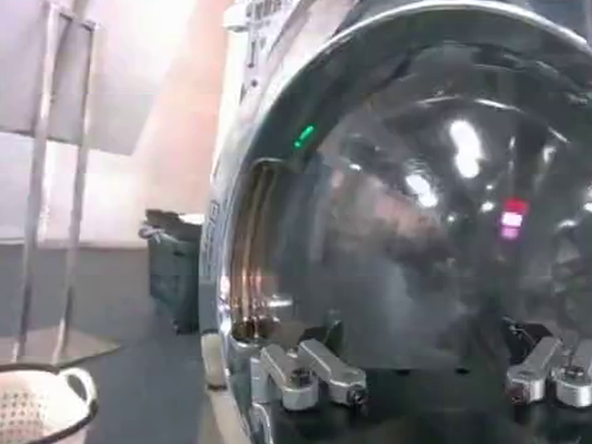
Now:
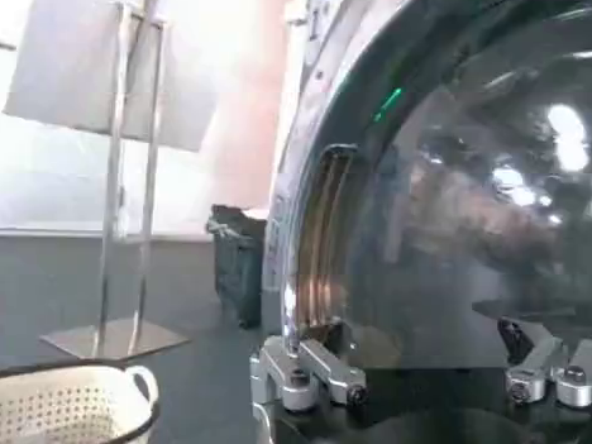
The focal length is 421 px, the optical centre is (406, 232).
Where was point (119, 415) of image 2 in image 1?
[49, 419]
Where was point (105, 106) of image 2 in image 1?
[28, 107]
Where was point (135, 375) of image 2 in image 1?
[70, 376]
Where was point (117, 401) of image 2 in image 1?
[46, 406]
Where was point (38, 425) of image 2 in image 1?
out of view
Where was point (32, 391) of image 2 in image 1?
out of view
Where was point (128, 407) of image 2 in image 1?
[61, 409]
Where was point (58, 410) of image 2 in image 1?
out of view
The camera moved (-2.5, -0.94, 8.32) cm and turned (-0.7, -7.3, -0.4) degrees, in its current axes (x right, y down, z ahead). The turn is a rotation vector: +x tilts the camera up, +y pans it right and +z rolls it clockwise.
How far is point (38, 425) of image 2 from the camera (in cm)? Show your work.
Match in image 1: out of view, so can't triangulate
Depth ≈ 74.6 cm
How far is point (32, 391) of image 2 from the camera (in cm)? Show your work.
Match in image 1: out of view, so can't triangulate
Depth ≈ 74.6 cm
